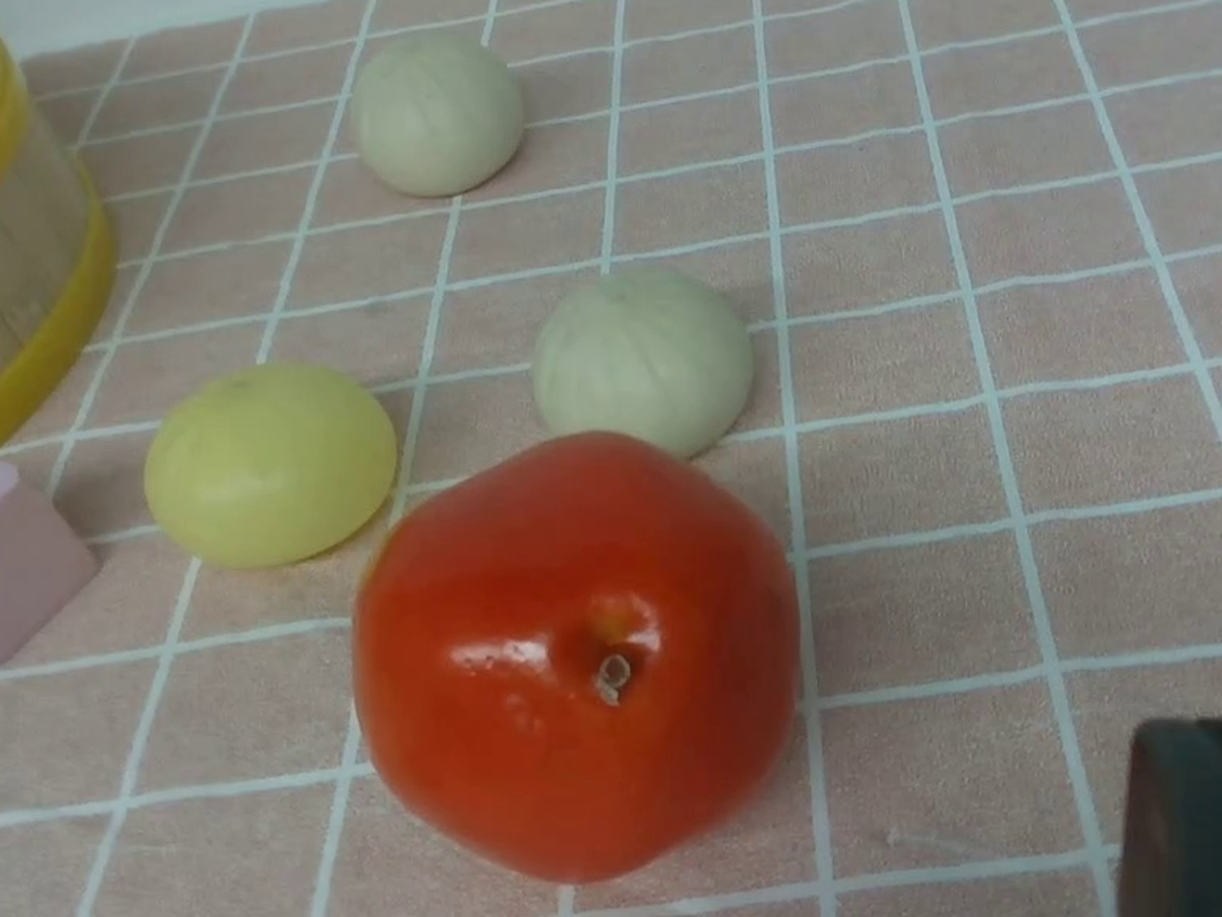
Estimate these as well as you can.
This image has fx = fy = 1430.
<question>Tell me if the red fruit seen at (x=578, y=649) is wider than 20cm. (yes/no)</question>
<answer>no</answer>
